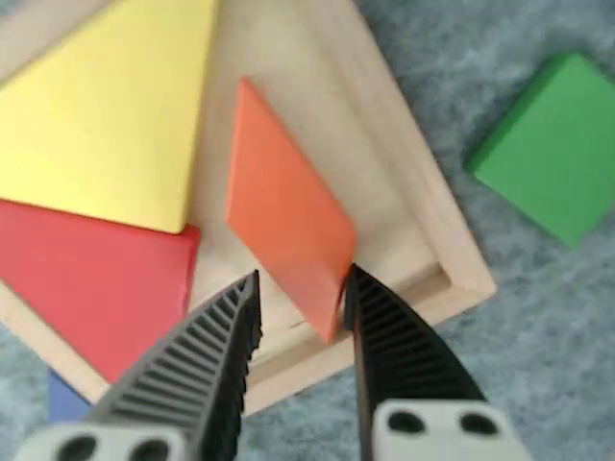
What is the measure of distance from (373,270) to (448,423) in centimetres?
5.5

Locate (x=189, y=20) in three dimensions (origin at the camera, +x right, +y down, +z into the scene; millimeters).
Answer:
(-22, -42, 89)

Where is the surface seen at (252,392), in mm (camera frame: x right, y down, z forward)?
(-14, 50, 133)

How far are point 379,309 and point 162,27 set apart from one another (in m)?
0.08

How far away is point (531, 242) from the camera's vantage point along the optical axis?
121 mm

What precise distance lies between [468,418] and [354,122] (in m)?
0.07

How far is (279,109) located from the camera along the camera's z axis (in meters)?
0.10

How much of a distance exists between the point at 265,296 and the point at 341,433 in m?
0.06

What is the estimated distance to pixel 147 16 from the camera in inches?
3.51

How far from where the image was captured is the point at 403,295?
12.5cm

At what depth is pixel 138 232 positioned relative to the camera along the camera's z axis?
0.11 meters

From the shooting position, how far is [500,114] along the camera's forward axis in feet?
0.36

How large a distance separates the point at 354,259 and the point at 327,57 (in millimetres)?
53

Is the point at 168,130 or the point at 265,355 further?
the point at 265,355

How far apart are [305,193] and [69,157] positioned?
56mm

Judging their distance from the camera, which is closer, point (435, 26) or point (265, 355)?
point (435, 26)

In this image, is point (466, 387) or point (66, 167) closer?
point (466, 387)

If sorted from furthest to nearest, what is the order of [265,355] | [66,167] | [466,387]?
1. [265,355]
2. [66,167]
3. [466,387]

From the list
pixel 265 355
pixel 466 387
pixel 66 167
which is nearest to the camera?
pixel 466 387

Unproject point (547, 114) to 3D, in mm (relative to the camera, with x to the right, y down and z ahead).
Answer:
(58, -26, 101)

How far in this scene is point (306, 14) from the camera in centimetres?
9.6

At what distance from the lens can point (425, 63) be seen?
0.343 ft

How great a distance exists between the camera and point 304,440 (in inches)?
5.85
